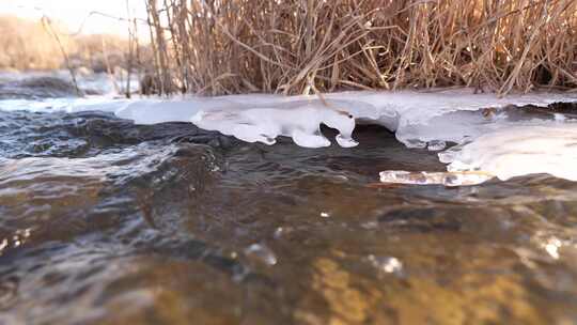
Say the depth of the floating ice fragment located at (x=434, y=178). No need to be exact.
=> about 72 centimeters
If you measured the floating ice fragment located at (x=434, y=178) with a tape, what would you get along its longest side? No need to be exact.
=> about 14 centimeters
